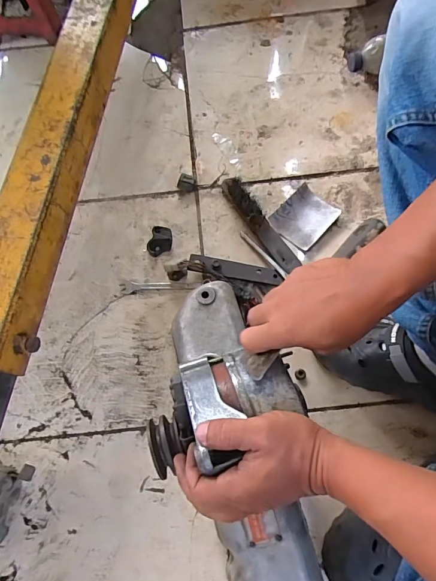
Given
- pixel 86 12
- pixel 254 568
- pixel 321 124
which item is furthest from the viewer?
pixel 321 124

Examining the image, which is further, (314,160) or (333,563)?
(314,160)

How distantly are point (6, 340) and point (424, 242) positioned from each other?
1.459 feet

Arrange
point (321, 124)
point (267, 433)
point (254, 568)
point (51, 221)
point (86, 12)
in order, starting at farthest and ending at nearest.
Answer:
point (321, 124) > point (86, 12) > point (51, 221) > point (254, 568) > point (267, 433)

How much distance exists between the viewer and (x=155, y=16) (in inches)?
32.39

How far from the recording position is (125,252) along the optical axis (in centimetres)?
65.5

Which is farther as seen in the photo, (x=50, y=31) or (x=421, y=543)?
(x=50, y=31)

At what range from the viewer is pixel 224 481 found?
0.302 metres

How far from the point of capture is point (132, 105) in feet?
2.464

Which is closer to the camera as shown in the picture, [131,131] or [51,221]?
[51,221]

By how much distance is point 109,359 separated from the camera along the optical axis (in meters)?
0.592

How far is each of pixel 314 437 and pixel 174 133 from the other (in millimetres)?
623

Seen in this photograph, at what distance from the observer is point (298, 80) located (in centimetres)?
75.9

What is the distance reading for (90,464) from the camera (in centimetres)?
54.5

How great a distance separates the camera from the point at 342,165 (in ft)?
2.280

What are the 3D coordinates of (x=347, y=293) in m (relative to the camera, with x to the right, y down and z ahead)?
(0.106, 0.003, 0.307)

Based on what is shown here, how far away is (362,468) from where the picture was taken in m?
0.265

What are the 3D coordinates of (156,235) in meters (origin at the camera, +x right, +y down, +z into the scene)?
(-0.107, -0.096, 0.651)

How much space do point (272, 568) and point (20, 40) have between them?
104.2cm

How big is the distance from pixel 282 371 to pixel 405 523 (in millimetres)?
160

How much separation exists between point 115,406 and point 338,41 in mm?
843

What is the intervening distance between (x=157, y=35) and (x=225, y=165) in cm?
36.3

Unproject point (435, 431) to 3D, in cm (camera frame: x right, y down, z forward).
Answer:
(31.8, 20.7, 54.8)
